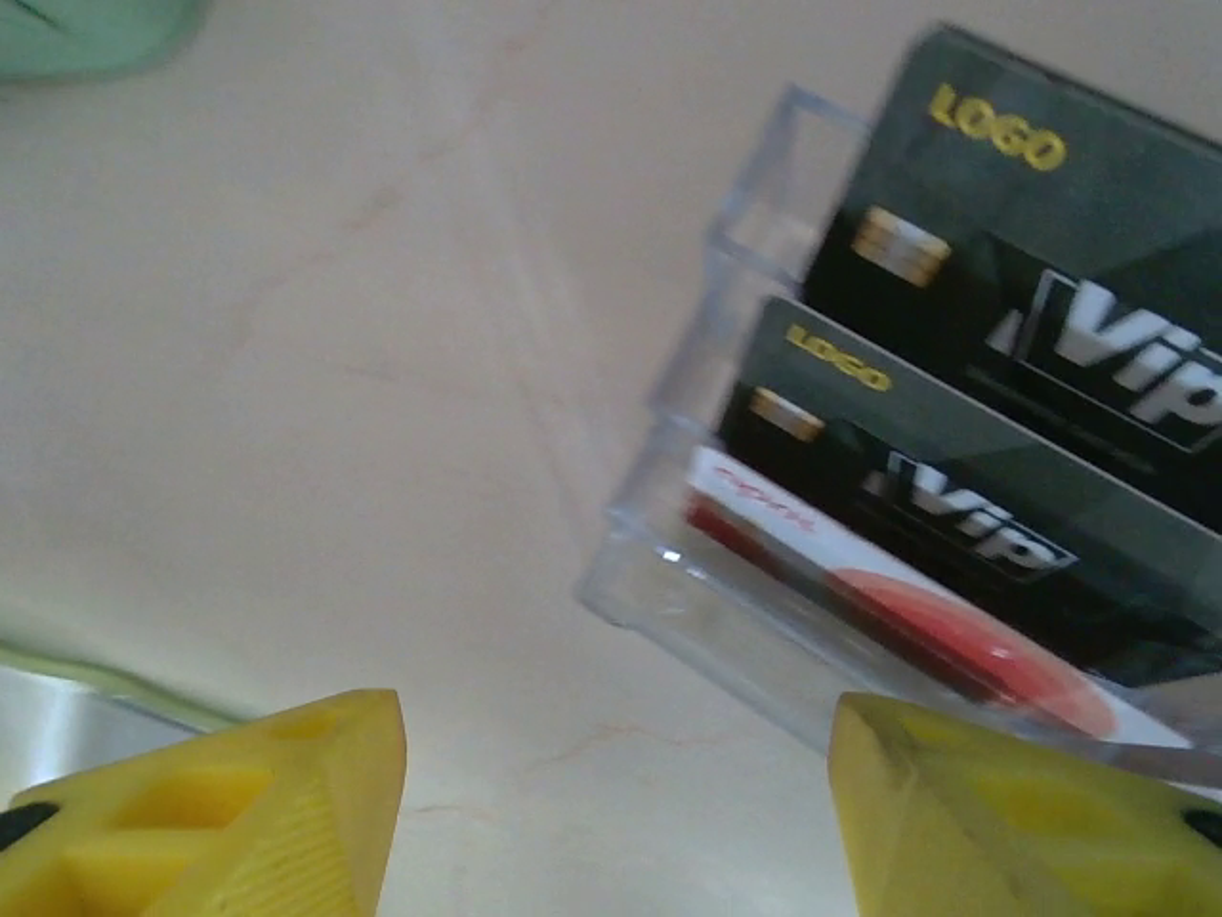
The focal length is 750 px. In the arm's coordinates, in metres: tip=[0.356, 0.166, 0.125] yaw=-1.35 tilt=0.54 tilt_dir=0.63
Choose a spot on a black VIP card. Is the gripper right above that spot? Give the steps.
Black VIP card: at (1024, 239)
Going straight down, the gripper lands at: (708, 594)
Error right in the image ≈ 0.050 m
Error up in the image ≈ 0.062 m
Image right, in the arm's axes = (cos(yaw), sin(yaw)) = (cos(-1.35), sin(-1.35)) = (0.219, -0.976)
Image up, in the arm's axes = (-sin(yaw), cos(yaw)) = (0.976, 0.219)
Move = error right · image right + error up · image up = 0.050 · (0.219, -0.976) + 0.062 · (0.976, 0.219) = (0.071, -0.035) m
New position = tip + move = (0.356, 0.166) + (0.071, -0.035) = (0.427, 0.131) m
Distance to move = √(0.071² + (-0.035)²) = 0.079 m
Lined up (within 0.02 m)? 0.079 ≥ 0.02, so no
